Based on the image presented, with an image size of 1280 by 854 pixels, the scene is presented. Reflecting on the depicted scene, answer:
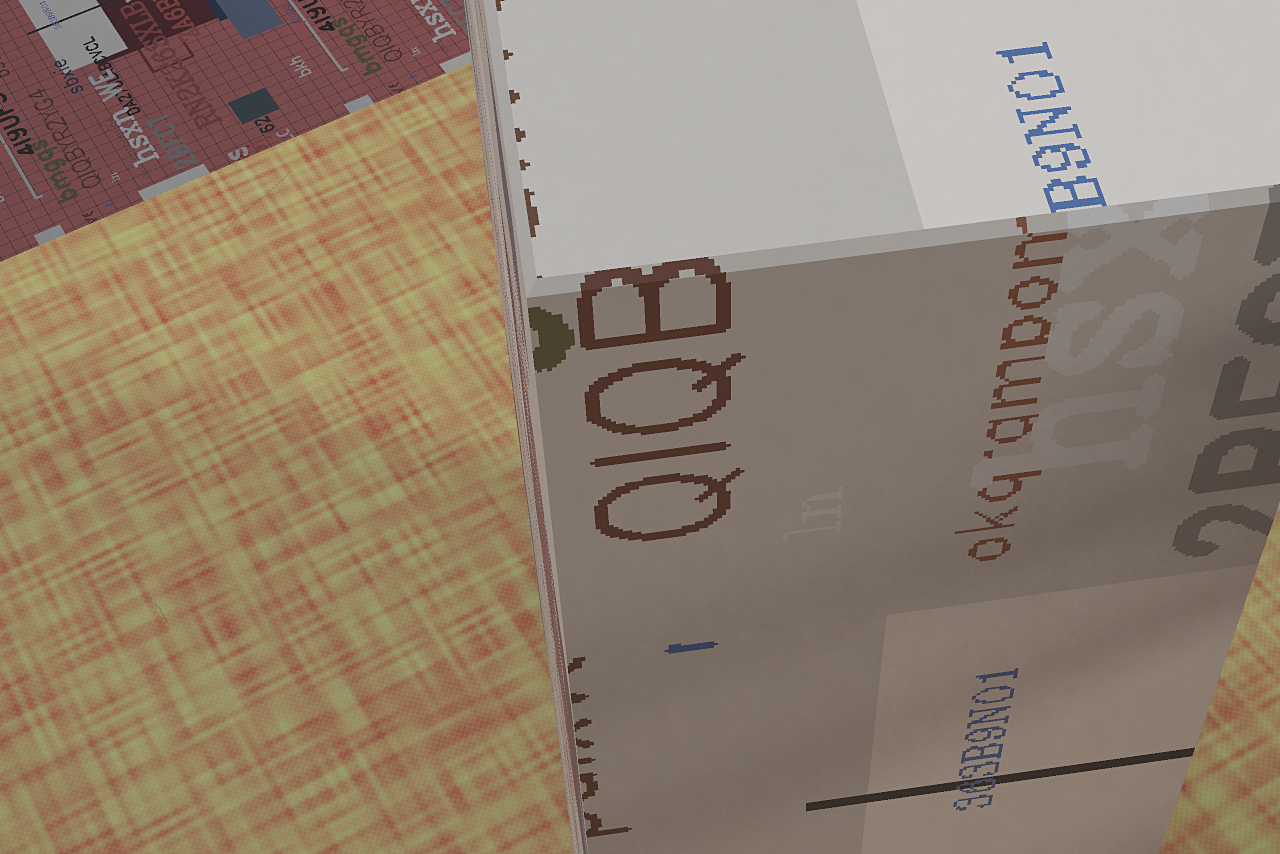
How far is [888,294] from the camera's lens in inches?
5.61

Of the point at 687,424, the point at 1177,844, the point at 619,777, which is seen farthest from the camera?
the point at 1177,844

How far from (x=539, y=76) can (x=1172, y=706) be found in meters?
0.084

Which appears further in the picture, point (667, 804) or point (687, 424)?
point (667, 804)

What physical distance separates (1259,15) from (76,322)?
43.4cm

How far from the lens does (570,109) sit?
0.481 ft

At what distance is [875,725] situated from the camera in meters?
0.188

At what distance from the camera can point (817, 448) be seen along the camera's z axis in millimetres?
155

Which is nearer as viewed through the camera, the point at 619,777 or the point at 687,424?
the point at 687,424

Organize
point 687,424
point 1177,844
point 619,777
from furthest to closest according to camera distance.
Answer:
point 1177,844
point 619,777
point 687,424

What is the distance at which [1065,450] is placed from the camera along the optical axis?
0.159m

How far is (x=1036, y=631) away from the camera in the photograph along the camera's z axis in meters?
0.179

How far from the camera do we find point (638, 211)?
14.1 cm

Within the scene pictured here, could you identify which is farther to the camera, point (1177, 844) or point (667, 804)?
point (1177, 844)

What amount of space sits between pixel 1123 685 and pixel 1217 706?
0.967 ft

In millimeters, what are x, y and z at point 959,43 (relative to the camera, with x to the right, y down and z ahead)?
(22, -26, 149)

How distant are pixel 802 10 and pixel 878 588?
0.046 metres

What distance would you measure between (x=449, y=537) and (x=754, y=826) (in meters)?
0.307

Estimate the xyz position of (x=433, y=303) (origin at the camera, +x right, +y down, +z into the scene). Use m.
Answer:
(-0.051, -0.030, 0.544)

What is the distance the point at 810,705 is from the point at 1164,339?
49 millimetres

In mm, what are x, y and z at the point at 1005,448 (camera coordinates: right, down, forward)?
(26, 2, 158)

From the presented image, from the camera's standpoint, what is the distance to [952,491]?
16.1 cm

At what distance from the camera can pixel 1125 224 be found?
0.140m
